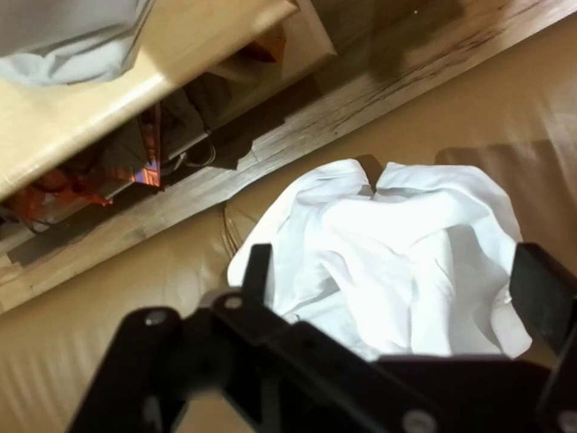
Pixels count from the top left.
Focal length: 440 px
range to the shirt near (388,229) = 336 millimeters.
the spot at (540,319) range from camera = 137 millimeters.
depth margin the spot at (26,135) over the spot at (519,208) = 174 millimeters.
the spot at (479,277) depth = 338 millimeters.
